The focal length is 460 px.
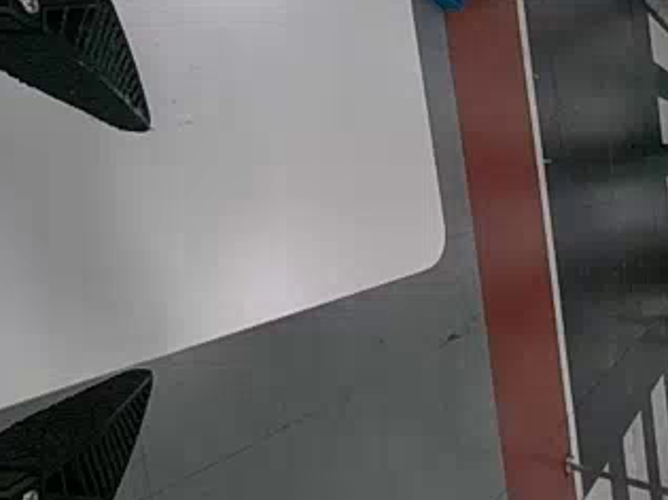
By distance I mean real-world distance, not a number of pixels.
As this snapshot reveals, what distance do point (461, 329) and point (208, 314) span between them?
185.5 centimetres

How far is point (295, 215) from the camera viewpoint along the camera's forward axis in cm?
34.2

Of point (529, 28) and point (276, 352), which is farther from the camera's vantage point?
point (529, 28)

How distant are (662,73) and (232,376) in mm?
6753

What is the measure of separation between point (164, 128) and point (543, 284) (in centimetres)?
272.7

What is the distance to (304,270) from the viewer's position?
0.344 metres

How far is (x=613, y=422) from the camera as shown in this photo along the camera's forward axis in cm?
339.5

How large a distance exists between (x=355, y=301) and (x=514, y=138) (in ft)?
5.024

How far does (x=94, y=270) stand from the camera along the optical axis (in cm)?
24.3

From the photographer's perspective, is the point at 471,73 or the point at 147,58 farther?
the point at 471,73

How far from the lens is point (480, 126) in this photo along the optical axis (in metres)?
2.238

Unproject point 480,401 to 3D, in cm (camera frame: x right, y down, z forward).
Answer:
(66.4, 68.9, 208.3)

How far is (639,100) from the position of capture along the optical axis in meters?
4.742

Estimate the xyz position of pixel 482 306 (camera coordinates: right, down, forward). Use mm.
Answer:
(693, 263, 2146)

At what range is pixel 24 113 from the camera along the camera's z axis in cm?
22.5

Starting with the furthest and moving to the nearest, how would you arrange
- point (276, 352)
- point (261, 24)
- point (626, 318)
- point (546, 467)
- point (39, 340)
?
point (626, 318) → point (546, 467) → point (276, 352) → point (261, 24) → point (39, 340)

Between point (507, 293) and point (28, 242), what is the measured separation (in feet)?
7.739

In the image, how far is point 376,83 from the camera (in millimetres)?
415

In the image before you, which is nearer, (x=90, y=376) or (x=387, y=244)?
(x=90, y=376)

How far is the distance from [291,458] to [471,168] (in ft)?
4.914

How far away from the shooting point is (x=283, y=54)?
0.342 metres

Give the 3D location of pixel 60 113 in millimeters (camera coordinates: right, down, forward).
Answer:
(-141, -71, 236)

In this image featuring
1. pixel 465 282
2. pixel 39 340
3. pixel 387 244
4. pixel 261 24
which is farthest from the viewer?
pixel 465 282
